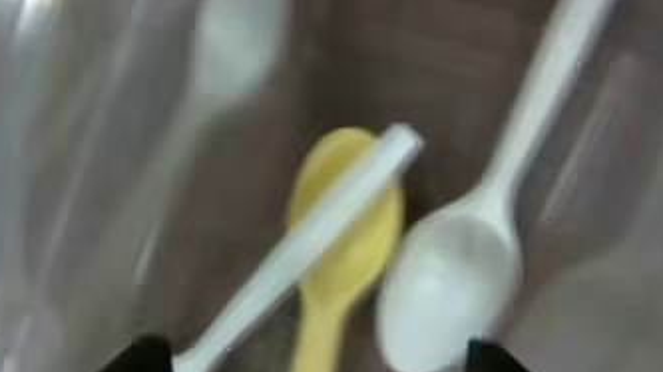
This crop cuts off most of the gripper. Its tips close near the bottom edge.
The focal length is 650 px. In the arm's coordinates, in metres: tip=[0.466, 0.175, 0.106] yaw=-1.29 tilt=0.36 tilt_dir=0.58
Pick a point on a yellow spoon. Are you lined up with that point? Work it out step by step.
Yellow spoon: at (333, 253)
Going straight down, the gripper lands at: (356, 218)
Gap right in the picture ≈ -0.006 m
Gap up in the picture ≈ -0.012 m
Picture right, in the arm's axes = (cos(yaw), sin(yaw)) = (cos(-1.29), sin(-1.29)) = (0.277, -0.961)
Picture up, in the arm's axes = (-sin(yaw), cos(yaw)) = (0.961, 0.277)
Move = gap right · picture right + gap up · picture up = -0.006 · (0.277, -0.961) + (-0.012) · (0.961, 0.277) = (-0.013, 0.002) m
Target = tip + move = (0.466, 0.175) + (-0.013, 0.002) = (0.453, 0.177) m
Distance to move = √((-0.013)² + 0.002²) = 0.013 m
Lined up (within 0.02 m)? 0.013 < 0.02, so yes
